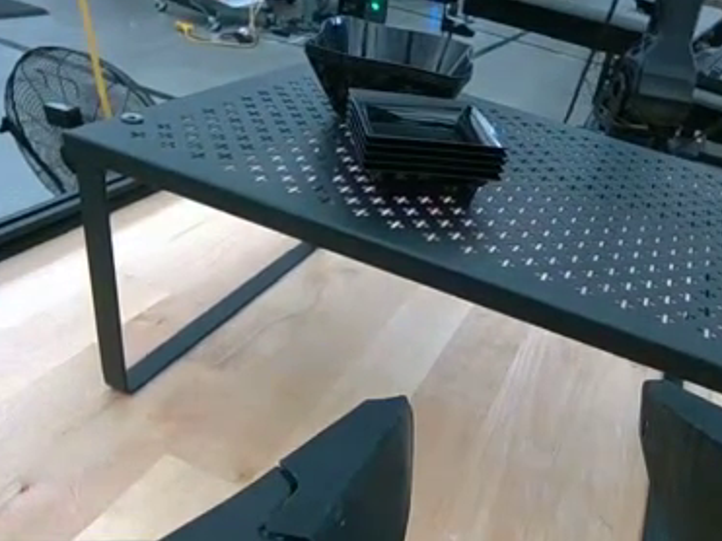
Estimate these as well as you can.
Give me the depth of the rack seen at <575, 230>. Round it. -> It's roughly 11 inches from the lens.
Find the depth of the spot at pixel <86, 88>. Round it. -> 73 inches from the camera.
Please compute the straight-line distance between the spot at pixel <86, 88> and the rack seen at <575, 230>. Round it. -> I get 73 inches.
